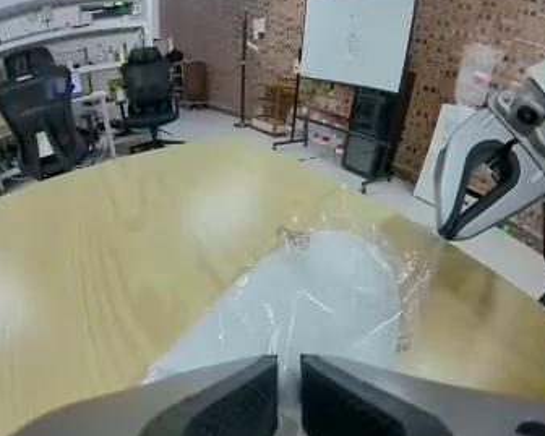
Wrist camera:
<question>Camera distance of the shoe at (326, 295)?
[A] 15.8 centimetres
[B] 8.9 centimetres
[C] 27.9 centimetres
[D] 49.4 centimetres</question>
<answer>A</answer>
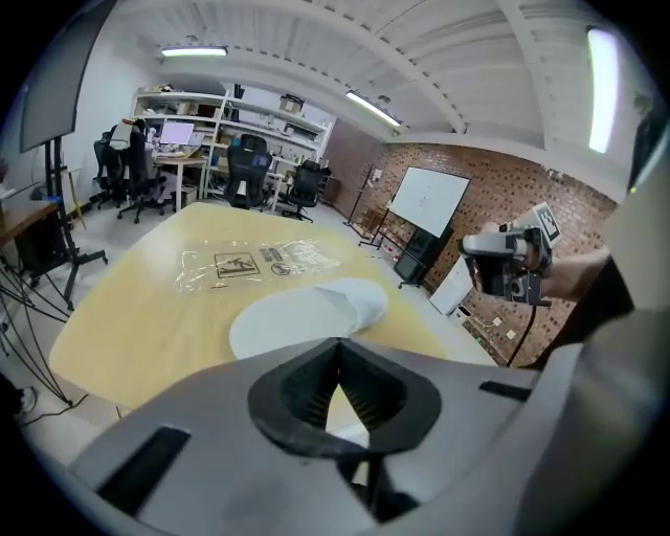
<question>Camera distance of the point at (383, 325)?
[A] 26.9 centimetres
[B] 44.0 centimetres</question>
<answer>A</answer>
